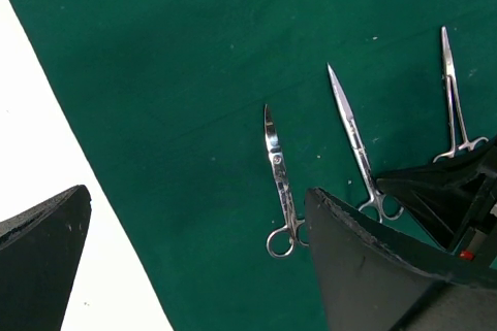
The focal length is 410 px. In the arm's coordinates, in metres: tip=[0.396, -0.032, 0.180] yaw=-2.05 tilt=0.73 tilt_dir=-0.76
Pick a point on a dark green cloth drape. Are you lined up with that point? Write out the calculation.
Dark green cloth drape: at (174, 14)
Where the gripper would land if lowered straight down: (156, 132)
Offset right in the picture ≈ 0.014 m
Offset up in the picture ≈ 0.084 m
Picture right, in the arm's axes = (cos(yaw), sin(yaw)) = (cos(-2.05), sin(-2.05)) = (-0.461, -0.887)
Picture up, in the arm's axes = (-sin(yaw), cos(yaw)) = (0.887, -0.461)
Move = offset right * picture right + offset up * picture up = 0.014 * (-0.461, -0.887) + 0.084 * (0.887, -0.461) = (0.068, -0.051) m
Goal = tip + move = (0.396, -0.032) + (0.068, -0.051) = (0.464, -0.083) m
Distance to move = sqrt(0.068^2 + (-0.051)^2) = 0.085 m
Lined up (within 0.02 m)? 0.085 >= 0.02, so no
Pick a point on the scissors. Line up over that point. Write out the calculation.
Scissors: at (375, 201)
Where the gripper would land if lowered straight down: (156, 132)
Offset right in the picture ≈ 0.188 m
Offset up in the picture ≈ -0.068 m
Picture right, in the arm's axes = (cos(yaw), sin(yaw)) = (cos(-2.05), sin(-2.05)) = (-0.461, -0.887)
Picture up, in the arm's axes = (-sin(yaw), cos(yaw)) = (0.887, -0.461)
Move = offset right * picture right + offset up * picture up = 0.188 * (-0.461, -0.887) + (-0.068) * (0.887, -0.461) = (-0.147, -0.135) m
Goal = tip + move = (0.396, -0.032) + (-0.147, -0.135) = (0.249, -0.167) m
Distance to move = sqrt((-0.147)^2 + (-0.135)^2) = 0.200 m
Lined up before the move (within 0.02 m)? 0.200 >= 0.02, so no
